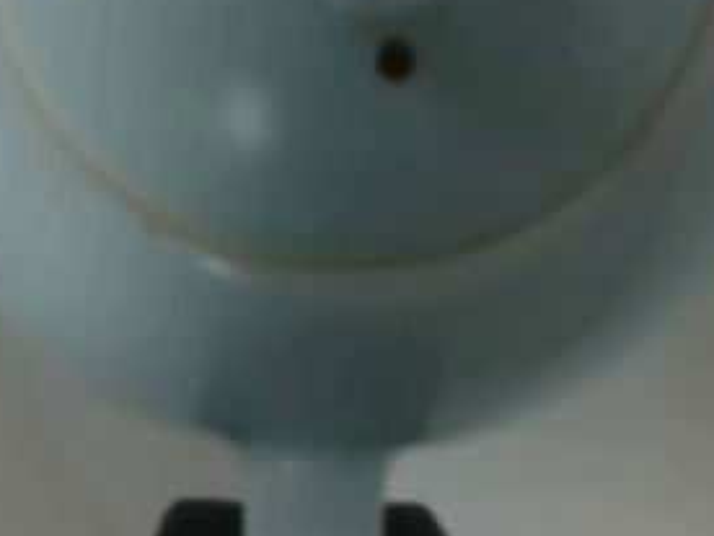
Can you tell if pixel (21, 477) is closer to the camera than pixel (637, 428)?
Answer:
No.
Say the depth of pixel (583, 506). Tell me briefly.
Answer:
Looks like 0.276 m.
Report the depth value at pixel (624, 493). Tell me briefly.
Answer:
That's 0.269 m.
